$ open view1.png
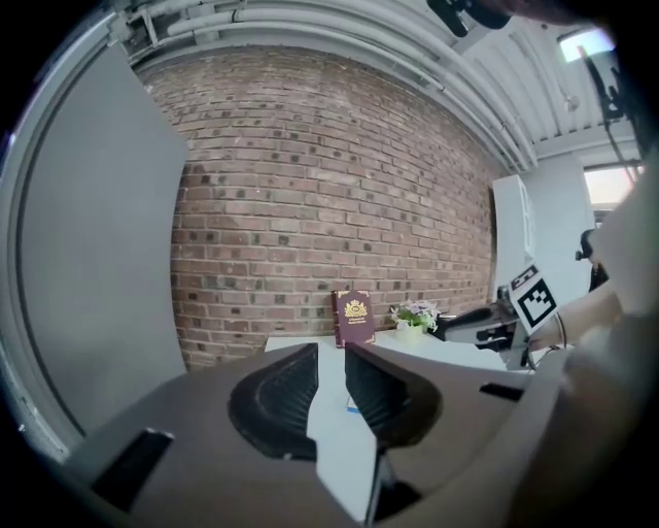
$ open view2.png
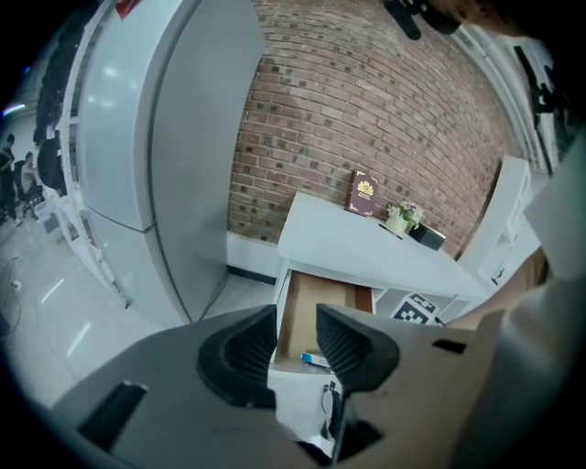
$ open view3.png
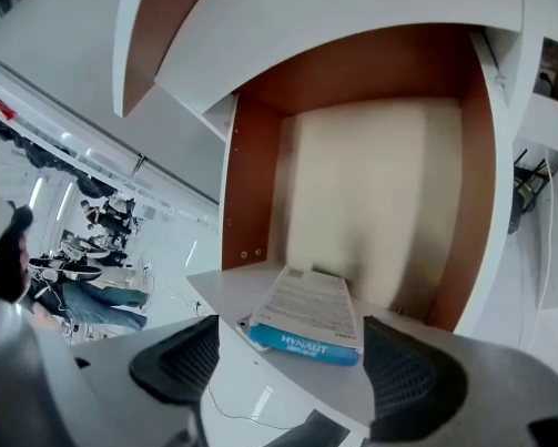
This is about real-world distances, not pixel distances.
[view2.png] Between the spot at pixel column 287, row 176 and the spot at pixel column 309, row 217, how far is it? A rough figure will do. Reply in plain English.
Around 41 centimeters.
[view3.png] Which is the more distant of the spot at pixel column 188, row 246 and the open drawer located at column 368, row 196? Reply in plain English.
I'd go with the spot at pixel column 188, row 246.
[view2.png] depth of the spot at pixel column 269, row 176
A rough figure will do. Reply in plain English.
Roughly 74 centimeters from the viewpoint.
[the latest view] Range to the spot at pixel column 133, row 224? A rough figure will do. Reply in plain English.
It's roughly 255 centimeters from the lens.
